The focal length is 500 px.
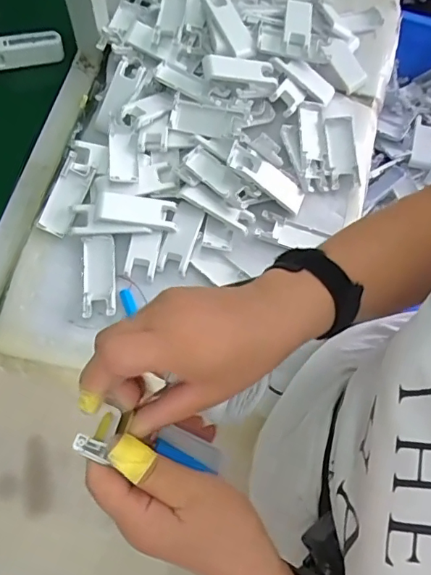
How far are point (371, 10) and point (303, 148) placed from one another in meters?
0.28

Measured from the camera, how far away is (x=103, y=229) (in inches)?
24.26

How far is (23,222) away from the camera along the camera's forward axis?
0.63 m

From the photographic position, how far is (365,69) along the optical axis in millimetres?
740

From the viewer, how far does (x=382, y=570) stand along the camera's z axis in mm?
230

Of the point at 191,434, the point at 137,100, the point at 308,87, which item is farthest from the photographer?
the point at 308,87

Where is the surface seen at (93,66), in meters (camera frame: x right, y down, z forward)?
(-0.175, -0.316, 0.695)

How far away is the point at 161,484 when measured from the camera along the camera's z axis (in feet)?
0.94

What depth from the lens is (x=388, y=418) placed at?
0.866 feet

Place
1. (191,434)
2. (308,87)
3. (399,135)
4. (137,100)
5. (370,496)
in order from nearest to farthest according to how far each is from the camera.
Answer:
(370,496) → (191,434) → (137,100) → (308,87) → (399,135)

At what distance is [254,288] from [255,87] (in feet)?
1.44

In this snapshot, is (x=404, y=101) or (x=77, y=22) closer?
(x=77, y=22)

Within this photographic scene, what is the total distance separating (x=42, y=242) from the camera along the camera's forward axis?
2.030ft

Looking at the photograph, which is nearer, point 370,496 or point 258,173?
point 370,496

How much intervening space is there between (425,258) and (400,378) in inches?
5.05

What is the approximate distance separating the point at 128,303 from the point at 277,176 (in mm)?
256

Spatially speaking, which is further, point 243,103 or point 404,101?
point 404,101

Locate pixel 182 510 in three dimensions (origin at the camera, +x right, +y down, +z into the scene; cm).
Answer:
(-1.8, 12.4, 28.2)

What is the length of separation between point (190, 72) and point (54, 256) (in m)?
0.32

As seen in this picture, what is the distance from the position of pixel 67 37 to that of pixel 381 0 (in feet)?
1.62

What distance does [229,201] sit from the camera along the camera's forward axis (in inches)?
25.02

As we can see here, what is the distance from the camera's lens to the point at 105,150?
627 millimetres

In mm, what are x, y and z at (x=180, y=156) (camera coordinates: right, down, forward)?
(-47, -178, 664)
